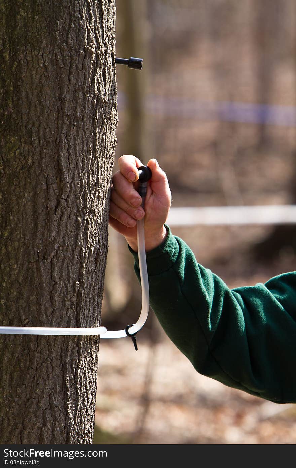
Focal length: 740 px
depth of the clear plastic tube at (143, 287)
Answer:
1053 mm or so.
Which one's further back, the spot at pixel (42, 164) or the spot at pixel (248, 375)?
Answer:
The spot at pixel (248, 375), by depth.
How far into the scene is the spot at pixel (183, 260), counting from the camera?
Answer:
1113 mm from the camera.
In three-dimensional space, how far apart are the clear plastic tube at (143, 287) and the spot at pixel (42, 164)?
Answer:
~234 mm
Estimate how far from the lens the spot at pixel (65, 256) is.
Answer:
Close to 969 mm.
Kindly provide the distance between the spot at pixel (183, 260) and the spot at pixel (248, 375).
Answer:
Straight line: 204 mm.
